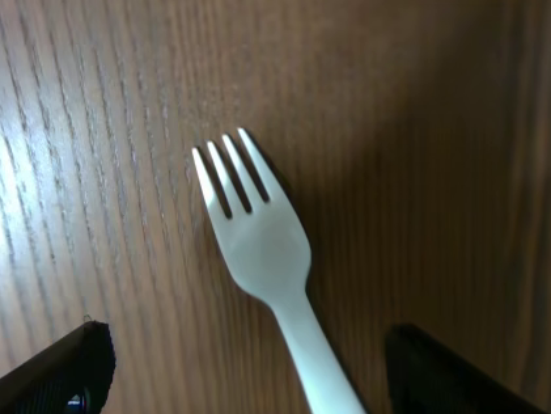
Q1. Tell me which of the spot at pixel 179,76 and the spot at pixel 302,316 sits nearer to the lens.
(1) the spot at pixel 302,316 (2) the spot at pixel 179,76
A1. 2

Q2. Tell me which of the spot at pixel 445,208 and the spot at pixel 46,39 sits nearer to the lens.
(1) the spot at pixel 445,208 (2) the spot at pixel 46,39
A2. 2

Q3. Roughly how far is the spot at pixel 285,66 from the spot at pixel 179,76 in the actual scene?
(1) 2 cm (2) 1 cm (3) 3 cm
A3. 3

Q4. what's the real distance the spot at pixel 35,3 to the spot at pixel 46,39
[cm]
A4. 1 cm

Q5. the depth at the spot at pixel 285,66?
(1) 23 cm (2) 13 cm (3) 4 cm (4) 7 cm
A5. 2

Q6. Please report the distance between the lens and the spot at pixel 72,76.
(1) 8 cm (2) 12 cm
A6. 2

